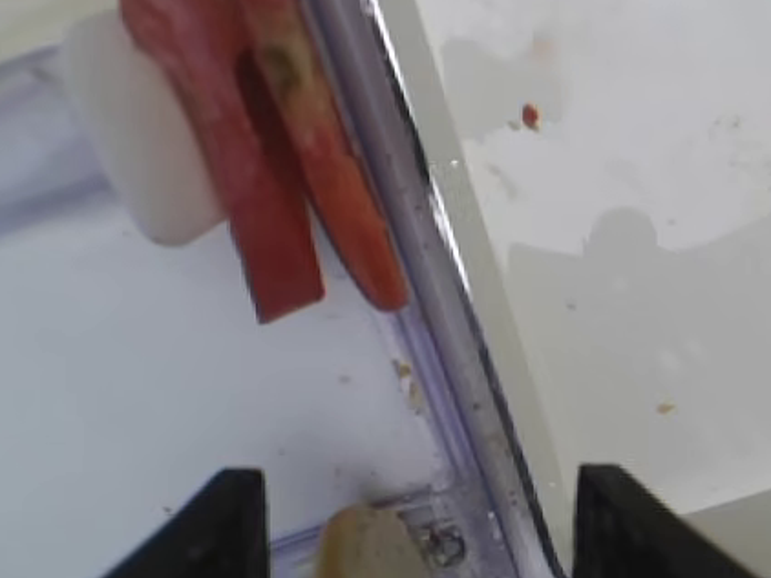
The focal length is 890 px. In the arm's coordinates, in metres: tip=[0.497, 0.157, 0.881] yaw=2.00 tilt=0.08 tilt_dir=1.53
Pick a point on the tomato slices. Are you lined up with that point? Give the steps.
Tomato slices: pixel (260, 130)
Spot straight below the gripper: (386, 266)
Error right in the picture ≈ -0.022 m
Error up in the picture ≈ 0.045 m
Picture right, in the arm's axes = (cos(yaw), sin(yaw)) = (cos(2.00), sin(2.00)) = (-0.416, 0.909)
Picture up, in the arm's axes = (-sin(yaw), cos(yaw)) = (-0.909, -0.416)
Move = error right · picture right + error up · picture up = -0.022 · (-0.416, 0.909) + 0.045 · (-0.909, -0.416) = (-0.032, -0.039) m
Goal = tip + move = (0.497, 0.157) + (-0.032, -0.039) = (0.465, 0.118) m
Length of the move = √((-0.032)² + (-0.039)²) = 0.050 m
Lined up (within 0.02 m)? 0.050 ≥ 0.02, so no
